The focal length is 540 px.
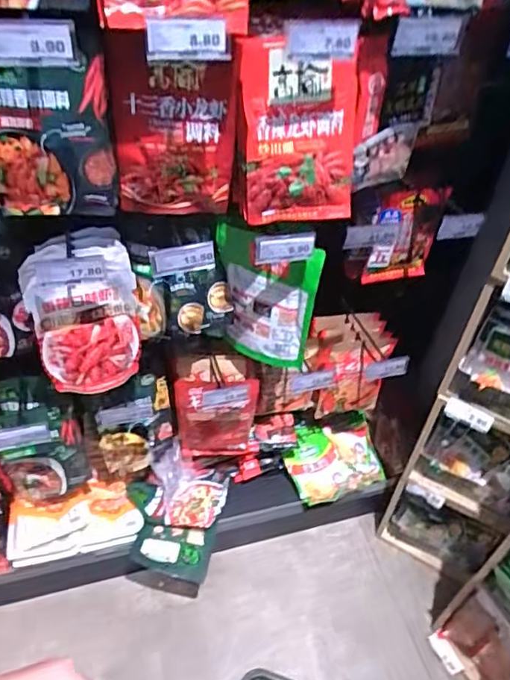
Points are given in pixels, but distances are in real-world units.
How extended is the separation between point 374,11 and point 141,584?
133.1 centimetres

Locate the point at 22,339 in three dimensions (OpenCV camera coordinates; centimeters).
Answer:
(-46.4, -0.1, 108.9)

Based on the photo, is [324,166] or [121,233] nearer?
[324,166]

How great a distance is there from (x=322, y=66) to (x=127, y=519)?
1.059 meters

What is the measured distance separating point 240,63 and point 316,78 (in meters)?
0.117

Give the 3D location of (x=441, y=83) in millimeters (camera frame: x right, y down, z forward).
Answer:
(349, -480, 1040)

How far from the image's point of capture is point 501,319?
110.3 centimetres

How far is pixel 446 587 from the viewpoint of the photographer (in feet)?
4.736

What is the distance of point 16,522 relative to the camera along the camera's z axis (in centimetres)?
126.4

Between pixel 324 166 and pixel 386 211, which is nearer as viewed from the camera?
pixel 324 166

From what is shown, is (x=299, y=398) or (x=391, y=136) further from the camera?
(x=299, y=398)

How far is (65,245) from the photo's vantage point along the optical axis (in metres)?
0.949

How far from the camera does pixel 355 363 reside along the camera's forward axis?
4.466 feet

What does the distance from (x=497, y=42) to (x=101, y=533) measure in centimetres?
131.5

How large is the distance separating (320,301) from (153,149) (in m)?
0.678

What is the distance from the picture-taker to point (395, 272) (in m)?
1.294

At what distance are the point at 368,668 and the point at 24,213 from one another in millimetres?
1245

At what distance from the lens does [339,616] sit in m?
1.357

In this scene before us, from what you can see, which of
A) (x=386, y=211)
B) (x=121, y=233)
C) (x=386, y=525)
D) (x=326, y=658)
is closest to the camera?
(x=121, y=233)

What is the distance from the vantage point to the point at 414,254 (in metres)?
1.285

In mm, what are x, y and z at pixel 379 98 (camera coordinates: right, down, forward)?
(198, -383, 878)

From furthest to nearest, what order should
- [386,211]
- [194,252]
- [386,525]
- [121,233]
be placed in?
1. [386,525]
2. [386,211]
3. [121,233]
4. [194,252]

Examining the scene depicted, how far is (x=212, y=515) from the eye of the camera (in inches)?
51.16
